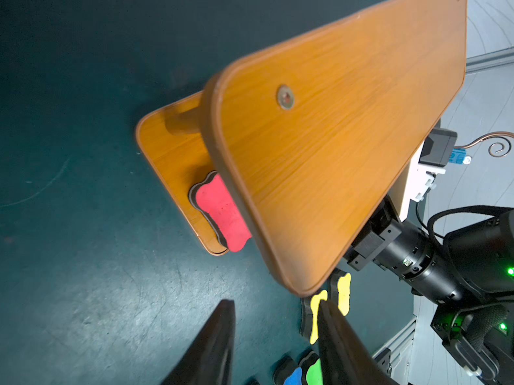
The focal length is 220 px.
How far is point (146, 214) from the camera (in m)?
0.179
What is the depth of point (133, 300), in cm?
18.0
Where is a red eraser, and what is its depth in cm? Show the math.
Position in the image: (210, 197)
Edges: (200, 182), (245, 243)
Size in pixels = √((245 − 200)² + (243 − 182)²) = 76 px
Actual size ≈ 6.8 cm
Distance from the camera = focal length × actual size ÷ size in pixels = 220 × 6.8 ÷ 76 = 19.7 cm
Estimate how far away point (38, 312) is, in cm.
14.5
